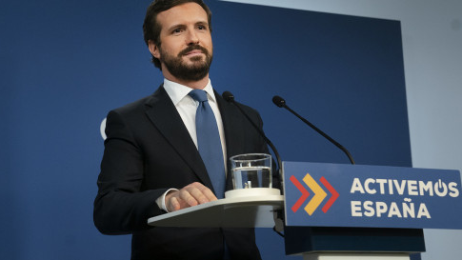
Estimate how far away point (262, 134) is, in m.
4.051
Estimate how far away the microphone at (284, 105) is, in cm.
406.8
